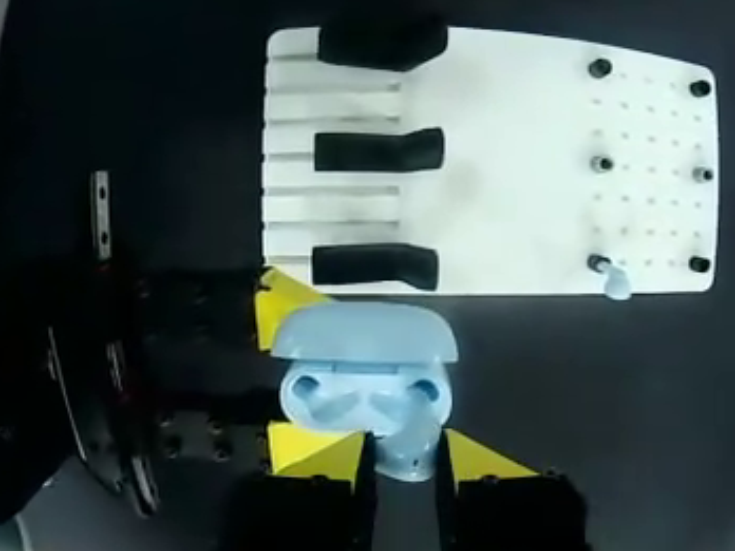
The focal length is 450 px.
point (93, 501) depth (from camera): 0.307 m
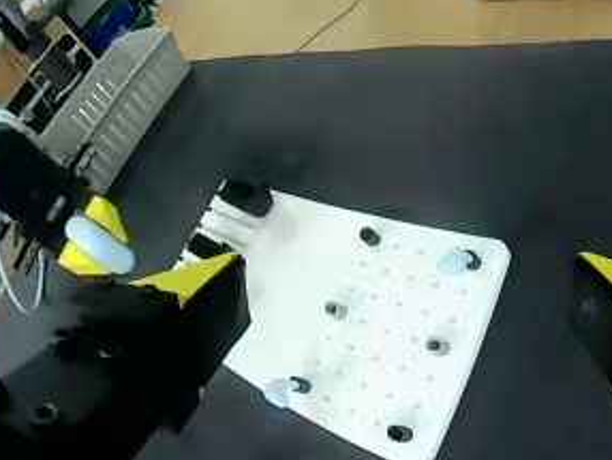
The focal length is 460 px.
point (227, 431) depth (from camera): 0.335 m
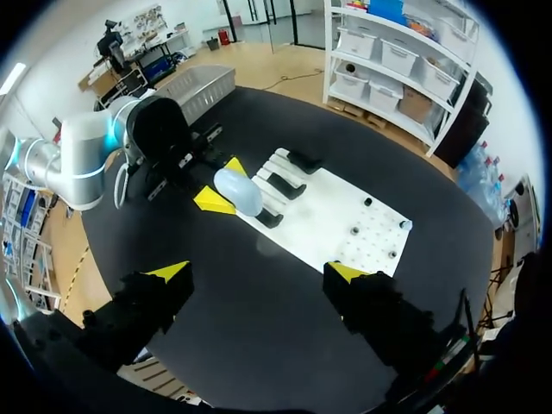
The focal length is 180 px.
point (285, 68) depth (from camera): 1.942 m
